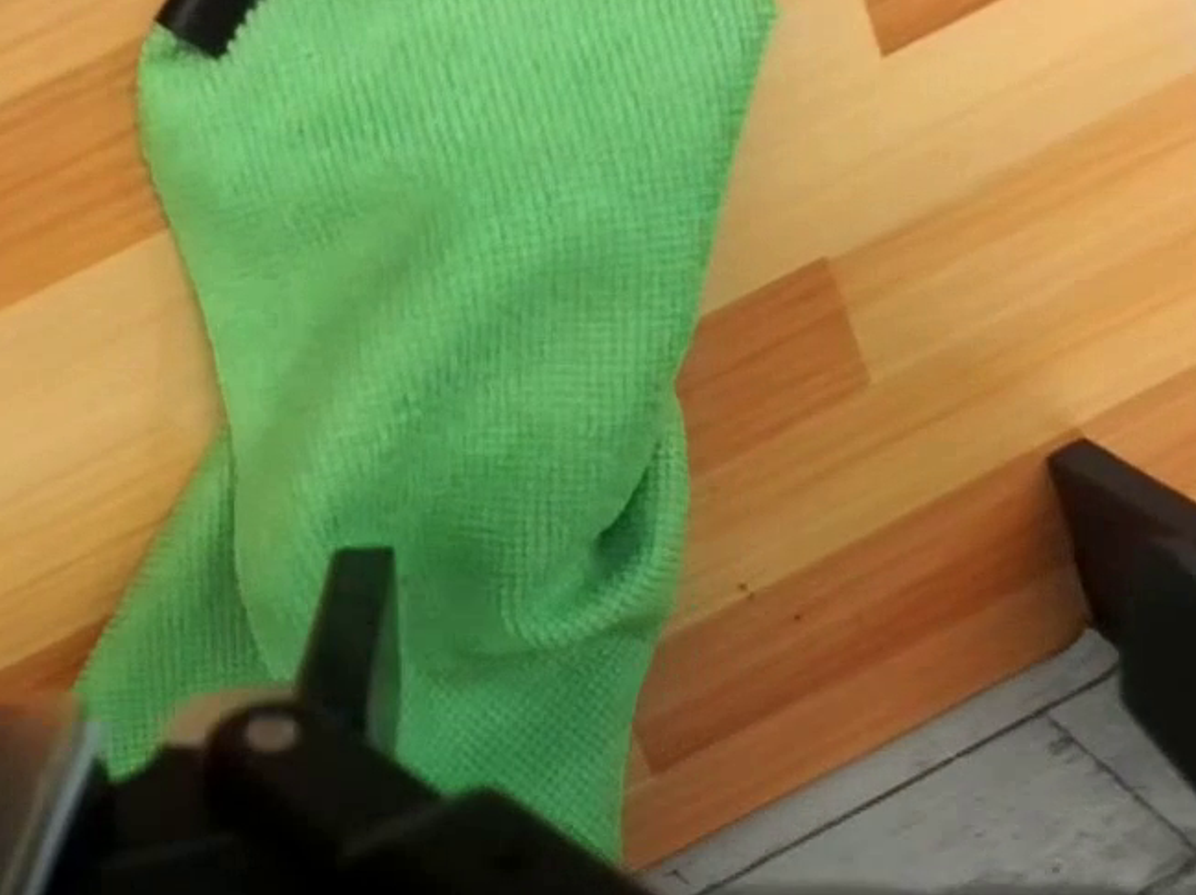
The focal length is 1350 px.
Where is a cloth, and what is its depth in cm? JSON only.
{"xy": [441, 159], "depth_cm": 22.8}
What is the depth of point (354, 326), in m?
0.233
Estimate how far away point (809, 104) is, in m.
0.254
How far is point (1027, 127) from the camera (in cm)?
26.5
